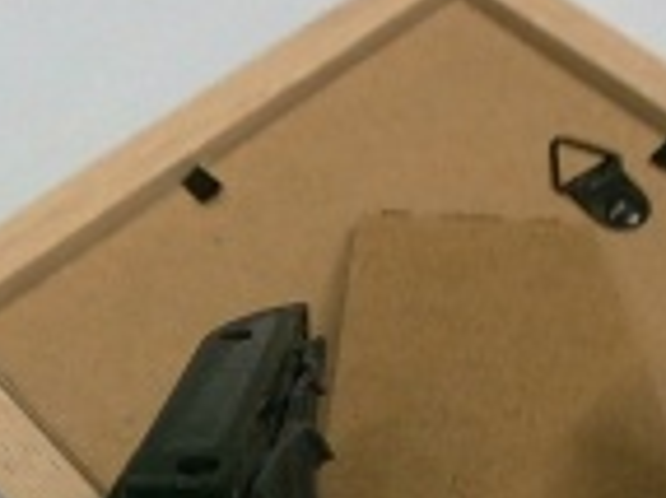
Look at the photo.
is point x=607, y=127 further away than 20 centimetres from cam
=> No.
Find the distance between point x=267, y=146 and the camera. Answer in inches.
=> 6.4 inches.
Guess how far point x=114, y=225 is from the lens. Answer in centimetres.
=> 15.5 centimetres.
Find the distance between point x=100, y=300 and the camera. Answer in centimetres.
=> 14.8 centimetres.
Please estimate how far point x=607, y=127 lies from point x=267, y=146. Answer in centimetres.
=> 5.4 centimetres.
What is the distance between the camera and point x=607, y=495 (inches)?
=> 3.8 inches.
